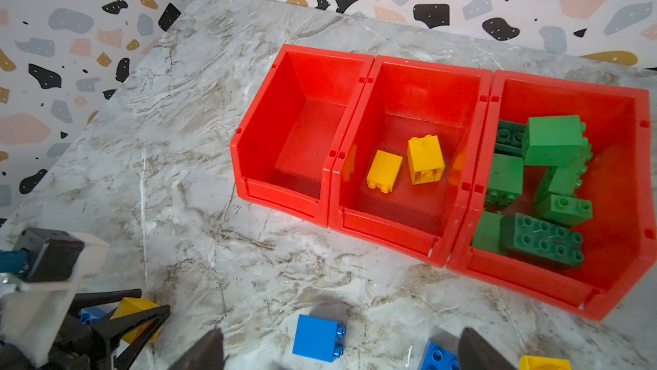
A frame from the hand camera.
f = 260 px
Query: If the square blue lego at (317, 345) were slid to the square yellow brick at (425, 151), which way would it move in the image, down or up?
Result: Up
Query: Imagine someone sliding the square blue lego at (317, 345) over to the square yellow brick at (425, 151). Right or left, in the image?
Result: Right
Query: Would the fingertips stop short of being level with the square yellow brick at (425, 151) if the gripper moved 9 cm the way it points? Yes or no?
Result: Yes
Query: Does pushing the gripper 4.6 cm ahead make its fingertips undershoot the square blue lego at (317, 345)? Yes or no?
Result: Yes
